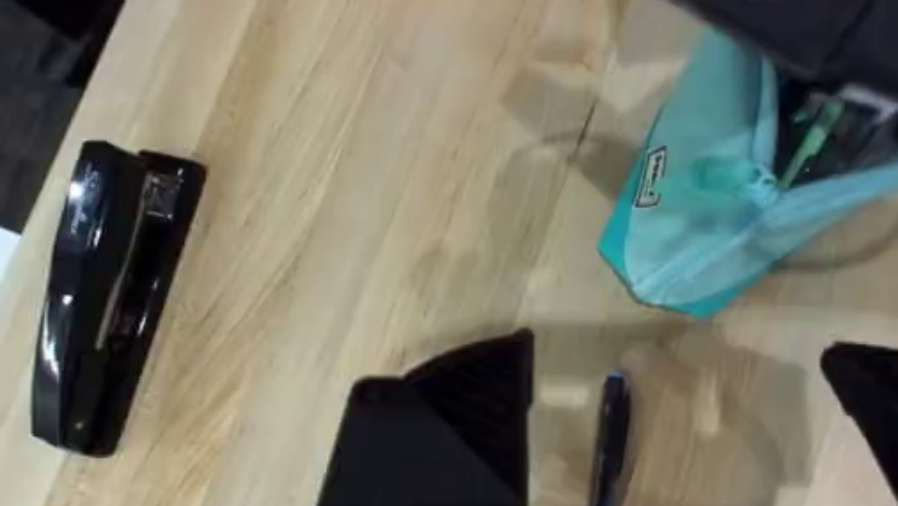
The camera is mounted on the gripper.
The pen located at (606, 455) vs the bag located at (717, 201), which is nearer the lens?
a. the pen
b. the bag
b.
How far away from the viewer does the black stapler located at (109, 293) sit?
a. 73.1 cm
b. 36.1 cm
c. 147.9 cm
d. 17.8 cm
b.
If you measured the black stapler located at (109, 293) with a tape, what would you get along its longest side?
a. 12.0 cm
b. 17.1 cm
b.
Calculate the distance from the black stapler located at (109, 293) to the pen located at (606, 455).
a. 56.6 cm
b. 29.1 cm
b.
